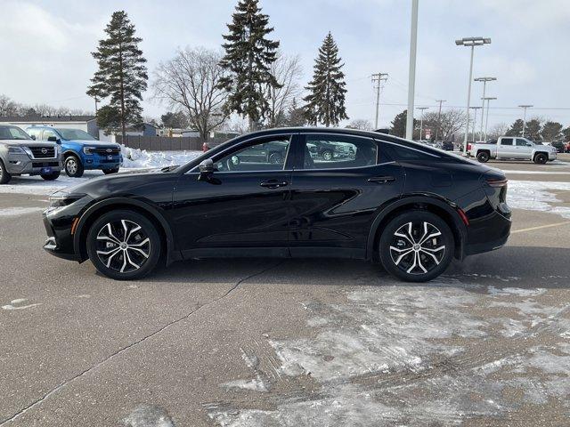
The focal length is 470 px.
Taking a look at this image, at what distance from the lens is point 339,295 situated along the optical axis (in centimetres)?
465

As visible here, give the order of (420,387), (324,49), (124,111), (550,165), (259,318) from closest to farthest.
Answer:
(420,387) < (259,318) < (550,165) < (124,111) < (324,49)

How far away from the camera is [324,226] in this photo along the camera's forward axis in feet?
16.1

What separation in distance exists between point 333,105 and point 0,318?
6215 cm

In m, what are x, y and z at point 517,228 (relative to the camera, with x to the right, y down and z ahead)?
(4.09, 0.26, 8.30)

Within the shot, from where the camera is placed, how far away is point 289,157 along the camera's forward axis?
499cm

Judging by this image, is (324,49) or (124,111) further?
(324,49)

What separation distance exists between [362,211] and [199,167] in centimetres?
176

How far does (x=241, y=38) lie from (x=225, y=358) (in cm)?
4883

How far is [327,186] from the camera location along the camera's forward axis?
489 cm

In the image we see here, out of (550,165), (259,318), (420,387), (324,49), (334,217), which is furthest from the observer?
(324,49)

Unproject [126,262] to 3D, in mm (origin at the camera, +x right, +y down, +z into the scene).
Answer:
(-1681, 523, 5000)

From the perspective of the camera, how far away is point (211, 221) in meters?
4.89

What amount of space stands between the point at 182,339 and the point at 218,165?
2012 mm

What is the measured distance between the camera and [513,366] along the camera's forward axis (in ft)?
10.6

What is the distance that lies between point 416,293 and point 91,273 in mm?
3536

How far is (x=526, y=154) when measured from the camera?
3447 cm

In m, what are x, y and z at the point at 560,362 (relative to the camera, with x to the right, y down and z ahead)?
(1.91, 1.04, 3.28)

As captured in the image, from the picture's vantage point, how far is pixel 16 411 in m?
2.66

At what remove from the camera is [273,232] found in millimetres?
4918

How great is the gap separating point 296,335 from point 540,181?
55.4 ft

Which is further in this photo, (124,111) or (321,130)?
(124,111)
